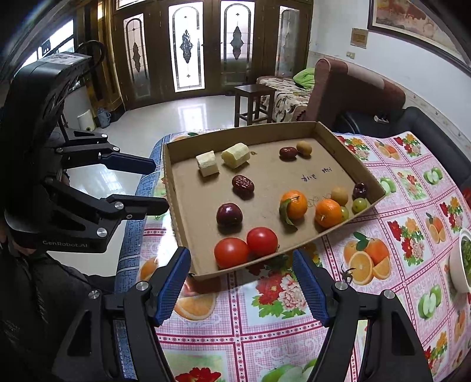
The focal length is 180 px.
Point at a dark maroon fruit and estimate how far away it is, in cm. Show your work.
Pixel: (229, 214)
Opposite edges: (216, 215), (242, 212)
Size in pixels = √((242 − 216)² + (215 − 212)²) = 26 px
Actual size ≈ 2.9 cm
Depth = focal length × actual size ÷ size in pixels = 180 × 2.9 ÷ 26 = 20.1 cm
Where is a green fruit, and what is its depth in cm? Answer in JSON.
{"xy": [360, 203], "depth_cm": 22.4}
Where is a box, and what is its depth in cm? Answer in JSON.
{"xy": [195, 198], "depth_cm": 23.5}
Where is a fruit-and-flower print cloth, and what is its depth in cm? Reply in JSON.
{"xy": [246, 325], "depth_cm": 14.8}
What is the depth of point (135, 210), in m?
0.12
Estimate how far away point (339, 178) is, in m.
0.27
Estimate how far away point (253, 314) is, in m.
0.16
